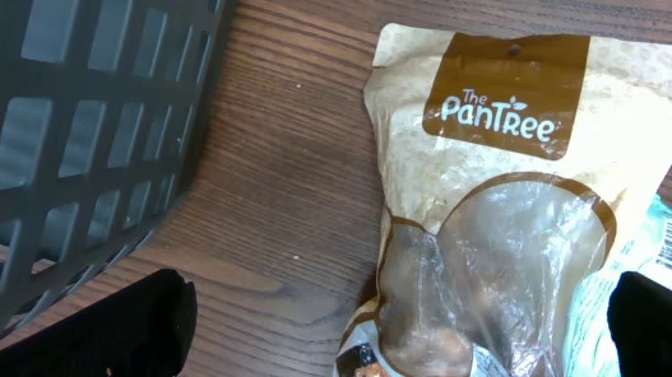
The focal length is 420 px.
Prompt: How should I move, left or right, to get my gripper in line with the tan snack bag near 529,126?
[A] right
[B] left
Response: A

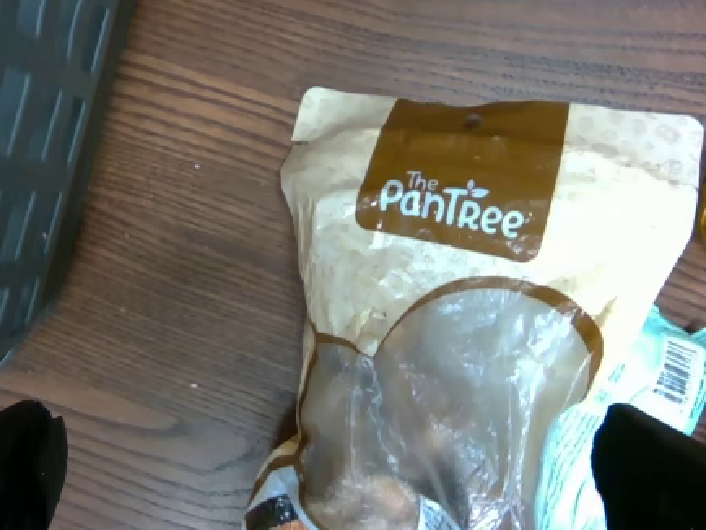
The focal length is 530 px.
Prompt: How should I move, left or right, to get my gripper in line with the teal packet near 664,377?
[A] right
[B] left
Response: A

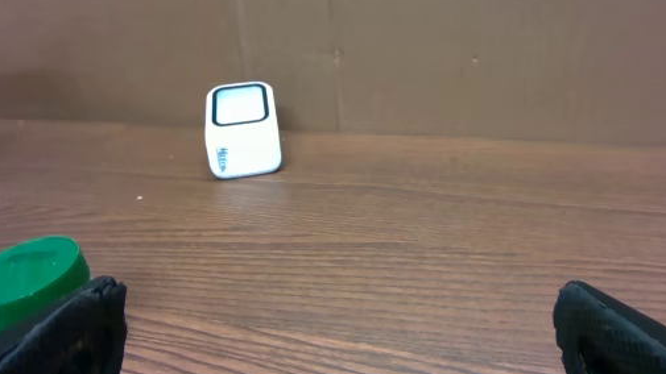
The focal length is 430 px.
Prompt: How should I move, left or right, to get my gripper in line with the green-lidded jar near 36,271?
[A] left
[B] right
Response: A

